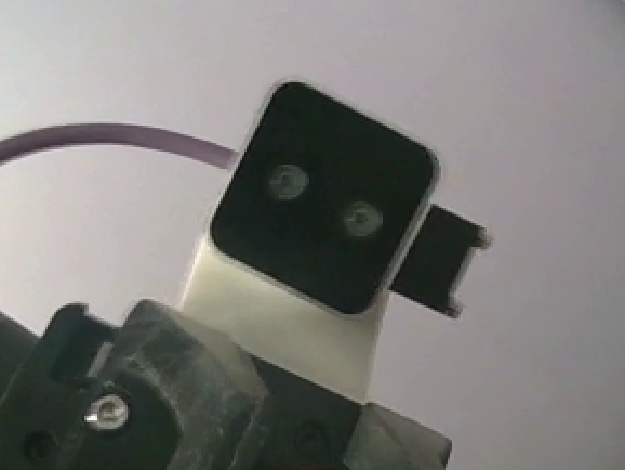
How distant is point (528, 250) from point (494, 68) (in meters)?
0.169

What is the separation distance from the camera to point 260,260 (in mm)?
189

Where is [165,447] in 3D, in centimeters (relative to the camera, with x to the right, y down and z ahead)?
(-2.7, 3.8, 14.9)

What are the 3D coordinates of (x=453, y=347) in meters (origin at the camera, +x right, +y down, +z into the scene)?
(0.126, 0.102, 0.760)

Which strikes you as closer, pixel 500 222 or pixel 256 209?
pixel 256 209

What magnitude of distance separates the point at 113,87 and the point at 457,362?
1.264 feet

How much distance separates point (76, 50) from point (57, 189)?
4.79 inches

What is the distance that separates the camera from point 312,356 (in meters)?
0.194

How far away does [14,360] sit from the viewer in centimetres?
24.0

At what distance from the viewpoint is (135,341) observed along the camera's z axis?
155mm

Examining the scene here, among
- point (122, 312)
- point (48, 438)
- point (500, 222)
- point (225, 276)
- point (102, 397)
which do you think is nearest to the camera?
point (102, 397)

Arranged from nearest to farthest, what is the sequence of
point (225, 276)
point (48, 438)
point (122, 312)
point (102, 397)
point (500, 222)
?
point (102, 397)
point (48, 438)
point (225, 276)
point (122, 312)
point (500, 222)

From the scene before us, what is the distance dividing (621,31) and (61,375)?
30.09 inches

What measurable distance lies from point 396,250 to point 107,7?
626mm

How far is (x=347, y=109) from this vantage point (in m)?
0.191

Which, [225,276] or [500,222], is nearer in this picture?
[225,276]

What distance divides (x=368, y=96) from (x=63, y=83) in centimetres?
26.5

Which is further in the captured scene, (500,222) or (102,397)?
(500,222)

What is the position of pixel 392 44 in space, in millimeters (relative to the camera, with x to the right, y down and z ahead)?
(71, -168, 789)

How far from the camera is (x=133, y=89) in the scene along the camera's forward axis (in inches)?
29.36

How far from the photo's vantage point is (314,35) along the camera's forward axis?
77.8cm

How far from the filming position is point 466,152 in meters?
0.786

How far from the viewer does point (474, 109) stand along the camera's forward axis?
79.3cm
